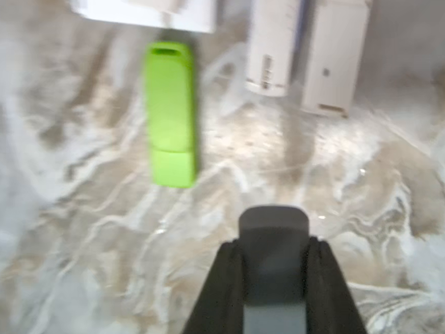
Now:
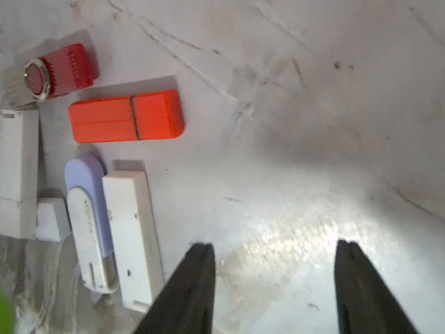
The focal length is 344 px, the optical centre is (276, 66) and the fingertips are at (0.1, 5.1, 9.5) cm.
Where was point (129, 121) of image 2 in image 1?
out of view
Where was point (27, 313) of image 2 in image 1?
[88, 130]
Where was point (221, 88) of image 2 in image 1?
out of view
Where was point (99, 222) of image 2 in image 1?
[299, 6]
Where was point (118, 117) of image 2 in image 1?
out of view
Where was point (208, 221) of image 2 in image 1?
out of view
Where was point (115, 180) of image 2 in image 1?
out of view
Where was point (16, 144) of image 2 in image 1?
out of view
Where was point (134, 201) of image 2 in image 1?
out of view
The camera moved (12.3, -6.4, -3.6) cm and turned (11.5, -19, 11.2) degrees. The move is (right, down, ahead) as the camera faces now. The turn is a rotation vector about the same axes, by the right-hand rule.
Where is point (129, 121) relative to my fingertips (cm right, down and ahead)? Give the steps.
Same point in image 1: out of view, so can't triangulate
Estimated depth ≈ 13.4 cm
Right of the camera = (x - centre x) × depth / focal length = (129 - 276) × 13.4 / 344 = -5.7 cm
Down from the camera = (y - centre y) × depth / focal length = (121 - 66) × 13.4 / 344 = 2.1 cm
From the fingertips = (right, down, depth) - fingertips = (-5.7, 2.1, 13.4) - (0.1, 5.1, 9.5) = (-5.8, -3.0, 3.9) cm
Between the fingers? no
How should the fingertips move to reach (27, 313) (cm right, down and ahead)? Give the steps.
Same point in image 1: (88, 130)
Lens distortion: small
Corrected for the turn = (88, 130) rotated by (-11.5, 19, -11.2) degrees = (231, 218)
Disparity in x = 231 - 27 = 204 px
Pixels from centre = 231 - 276 = -45 px
Depth = (focal length × move right - pixels from centre × move ahead) / disparity = (344 × 12.3 - (-45) × (-3.6)) / 204 = (4231.2 - 162) / 204 = 4069.2 / 204 = 19.9 cm
Right of the camera ≈ -14.5 cm
Down from the camera ≈ 13.4 cm
From the fingertips = (right, down, depth) - fingertips = (-14.5, 13.4, 19.9) - (0.1, 5.1, 9.5) = (-14.6, 8.3, 10.4) cm
Between the fingers? no
